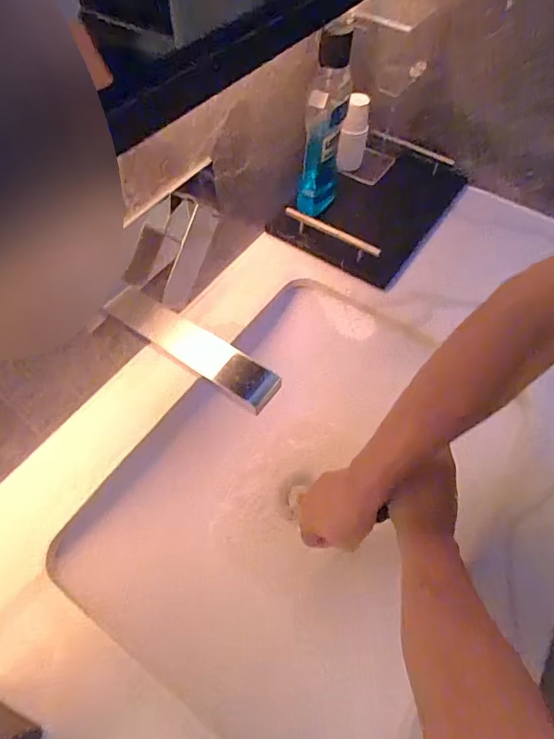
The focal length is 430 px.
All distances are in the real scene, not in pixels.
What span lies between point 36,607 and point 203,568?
6.73 inches

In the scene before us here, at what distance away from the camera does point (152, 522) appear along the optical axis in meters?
0.490

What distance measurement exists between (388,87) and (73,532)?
2.286 ft

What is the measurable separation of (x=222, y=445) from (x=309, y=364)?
172 mm

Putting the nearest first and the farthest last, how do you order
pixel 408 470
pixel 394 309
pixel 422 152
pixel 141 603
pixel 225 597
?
pixel 408 470
pixel 141 603
pixel 225 597
pixel 394 309
pixel 422 152

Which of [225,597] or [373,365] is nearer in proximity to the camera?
[225,597]

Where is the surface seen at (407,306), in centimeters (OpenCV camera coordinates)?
(18.1, -8.8, 58.9)

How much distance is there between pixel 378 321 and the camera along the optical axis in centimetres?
60.3

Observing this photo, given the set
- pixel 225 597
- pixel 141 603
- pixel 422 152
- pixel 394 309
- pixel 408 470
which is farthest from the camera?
pixel 422 152

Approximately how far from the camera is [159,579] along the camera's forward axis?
0.456 meters

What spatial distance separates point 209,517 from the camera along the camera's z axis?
0.531 metres

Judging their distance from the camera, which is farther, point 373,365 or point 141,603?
point 373,365

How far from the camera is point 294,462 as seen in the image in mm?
600

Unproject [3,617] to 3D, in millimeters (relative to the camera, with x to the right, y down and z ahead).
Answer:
(-243, 220, 378)

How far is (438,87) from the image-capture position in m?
0.622

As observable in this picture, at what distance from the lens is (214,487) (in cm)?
55.2

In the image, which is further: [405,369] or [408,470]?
[405,369]

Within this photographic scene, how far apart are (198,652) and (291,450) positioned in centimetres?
26.7

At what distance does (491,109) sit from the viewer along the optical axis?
1.987ft

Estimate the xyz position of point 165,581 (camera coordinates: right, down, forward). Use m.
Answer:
(-0.120, 0.228, 0.457)

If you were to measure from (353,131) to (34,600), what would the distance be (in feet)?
2.373

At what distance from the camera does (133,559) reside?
1.487ft

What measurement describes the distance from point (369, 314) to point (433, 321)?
0.087m
